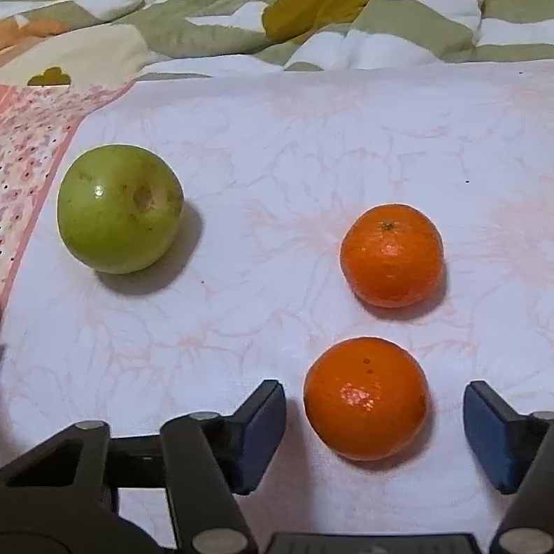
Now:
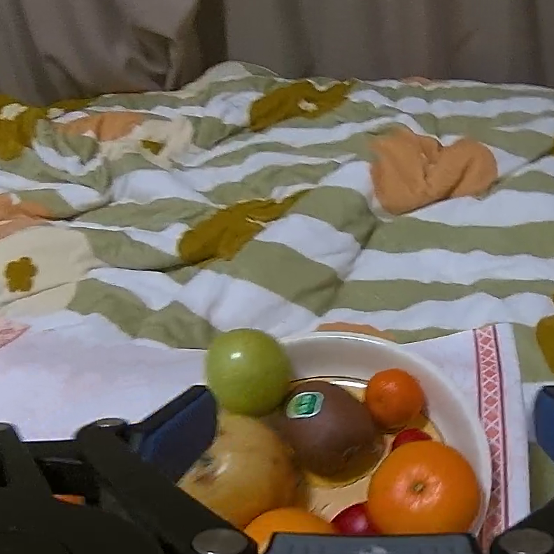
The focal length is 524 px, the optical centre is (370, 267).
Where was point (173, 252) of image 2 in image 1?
[258, 29]
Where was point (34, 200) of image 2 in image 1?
[46, 17]
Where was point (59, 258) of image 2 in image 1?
[102, 59]
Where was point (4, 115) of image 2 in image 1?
out of view
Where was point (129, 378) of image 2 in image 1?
[391, 80]
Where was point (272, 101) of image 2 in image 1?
out of view
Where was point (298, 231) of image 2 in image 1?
out of view
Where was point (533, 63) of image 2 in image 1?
out of view
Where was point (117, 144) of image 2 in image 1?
out of view
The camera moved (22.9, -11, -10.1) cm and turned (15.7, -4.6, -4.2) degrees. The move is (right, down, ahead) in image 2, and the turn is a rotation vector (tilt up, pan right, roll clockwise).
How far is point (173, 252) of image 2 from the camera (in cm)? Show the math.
In image 1: (258, 29)
Lens distortion: too large to triangulate
Depth ≈ 76.8 cm
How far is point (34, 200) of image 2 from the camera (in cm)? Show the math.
In image 1: (46, 17)
Lens distortion: too large to triangulate
Depth ≈ 88.8 cm
